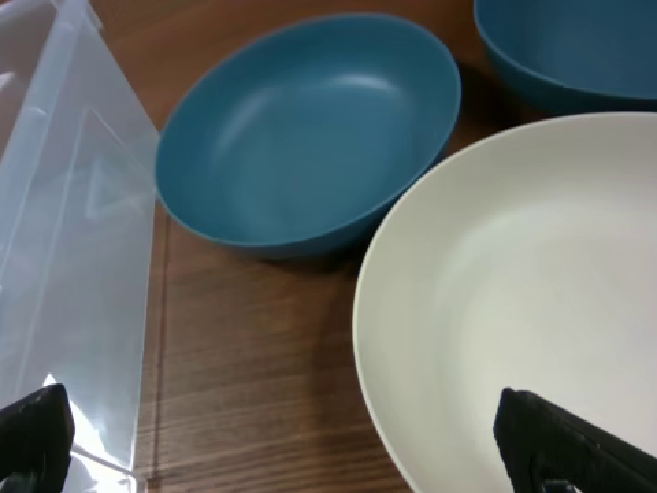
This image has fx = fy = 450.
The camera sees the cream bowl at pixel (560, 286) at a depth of 0.226 m.
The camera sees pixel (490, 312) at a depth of 0.227 m.
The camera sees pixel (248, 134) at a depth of 0.346 m.
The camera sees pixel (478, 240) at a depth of 0.241 m.
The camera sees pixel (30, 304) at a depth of 0.178 m.
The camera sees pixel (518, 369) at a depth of 0.212 m.
